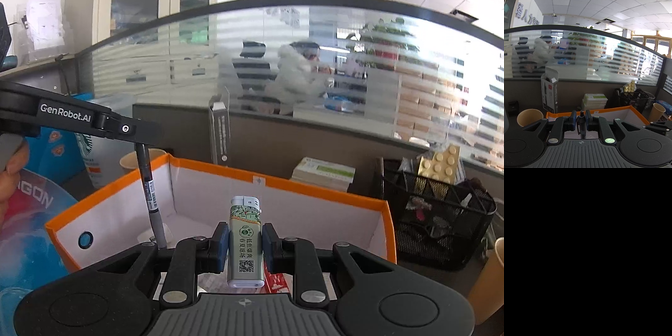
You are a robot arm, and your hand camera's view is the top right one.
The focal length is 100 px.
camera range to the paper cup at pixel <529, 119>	24cm.
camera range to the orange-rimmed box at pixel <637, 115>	29cm.
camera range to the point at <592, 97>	41cm.
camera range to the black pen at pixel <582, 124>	11cm.
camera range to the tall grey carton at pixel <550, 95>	33cm.
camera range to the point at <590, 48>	37cm.
